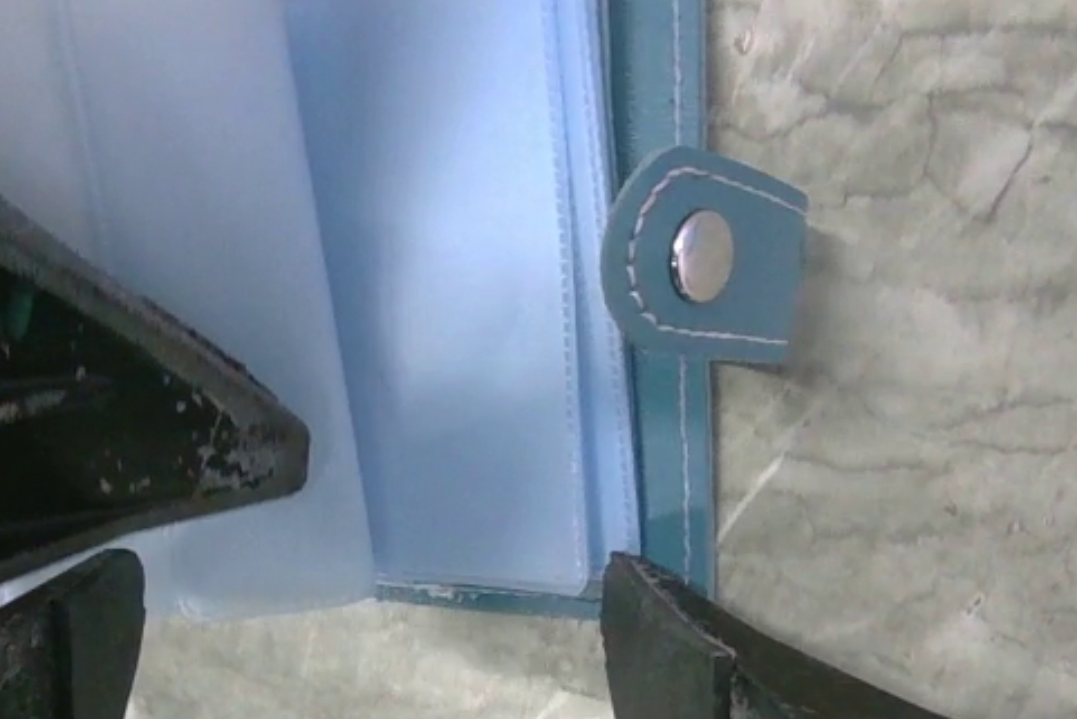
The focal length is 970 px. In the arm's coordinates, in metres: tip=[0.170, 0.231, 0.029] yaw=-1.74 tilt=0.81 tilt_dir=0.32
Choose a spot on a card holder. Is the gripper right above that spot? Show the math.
Card holder: at (448, 263)
Spot straight below the gripper: (417, 554)
Error right in the image ≈ 0.006 m
Error up in the image ≈ 0.048 m
Image right, in the arm's axes = (cos(yaw), sin(yaw)) = (cos(-1.74), sin(-1.74)) = (-0.168, -0.986)
Image up, in the arm's axes = (-sin(yaw), cos(yaw)) = (0.986, -0.168)
Move = error right · image right + error up · image up = 0.006 · (-0.168, -0.986) + 0.048 · (0.986, -0.168) = (0.046, -0.014) m
New position = tip + move = (0.170, 0.231) + (0.046, -0.014) = (0.216, 0.217) m
Distance to move = √(0.046² + (-0.014)²) = 0.048 m
Lined up (within 0.02 m)? 0.048 ≥ 0.02, so no
